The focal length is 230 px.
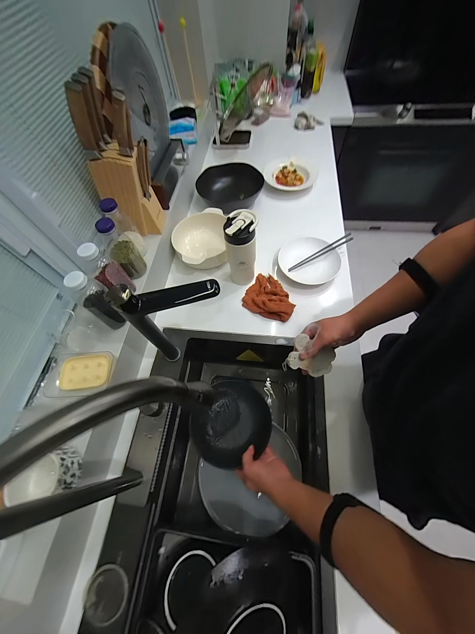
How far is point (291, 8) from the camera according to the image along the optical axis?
114.3cm

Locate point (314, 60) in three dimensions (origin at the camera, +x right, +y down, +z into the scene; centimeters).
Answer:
(38.5, -128.8, 117.2)

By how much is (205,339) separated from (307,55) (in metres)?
1.528

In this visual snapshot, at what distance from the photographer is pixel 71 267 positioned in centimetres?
58.6

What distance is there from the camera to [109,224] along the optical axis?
1.730ft

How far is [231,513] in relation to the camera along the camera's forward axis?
0.623 metres

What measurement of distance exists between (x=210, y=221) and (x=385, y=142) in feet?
3.892

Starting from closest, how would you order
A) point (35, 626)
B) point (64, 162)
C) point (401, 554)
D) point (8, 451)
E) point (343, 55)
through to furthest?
1. point (8, 451)
2. point (401, 554)
3. point (35, 626)
4. point (64, 162)
5. point (343, 55)

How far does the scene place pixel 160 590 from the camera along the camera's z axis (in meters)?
0.482

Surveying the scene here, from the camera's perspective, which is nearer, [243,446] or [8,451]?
[8,451]

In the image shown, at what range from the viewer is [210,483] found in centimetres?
68.0

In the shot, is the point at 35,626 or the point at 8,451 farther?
the point at 35,626

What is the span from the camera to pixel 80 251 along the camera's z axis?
0.482 meters

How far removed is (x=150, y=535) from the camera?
0.509m

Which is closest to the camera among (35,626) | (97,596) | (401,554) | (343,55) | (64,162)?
(401,554)

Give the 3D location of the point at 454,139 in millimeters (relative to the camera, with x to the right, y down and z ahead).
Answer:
(1173, -956, 1260)

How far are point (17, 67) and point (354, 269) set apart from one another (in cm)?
220.6

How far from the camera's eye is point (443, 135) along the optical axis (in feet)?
4.070

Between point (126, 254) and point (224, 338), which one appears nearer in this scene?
point (126, 254)

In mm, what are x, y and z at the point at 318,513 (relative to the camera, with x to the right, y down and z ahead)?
(133, 321, 382)

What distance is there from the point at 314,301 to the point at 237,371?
36.3 cm

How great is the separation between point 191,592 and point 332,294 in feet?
2.487

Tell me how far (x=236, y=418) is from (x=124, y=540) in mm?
345
